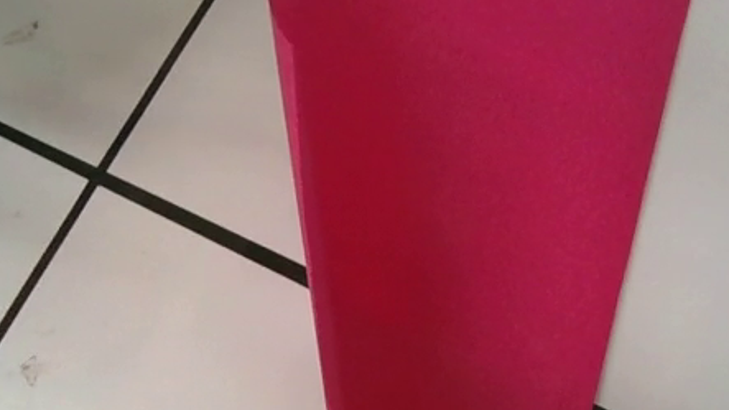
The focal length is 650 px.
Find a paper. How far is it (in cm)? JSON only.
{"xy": [479, 55], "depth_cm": 13.6}
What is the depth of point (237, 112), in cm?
16.0
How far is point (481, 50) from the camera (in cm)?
13.7
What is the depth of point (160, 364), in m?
0.144
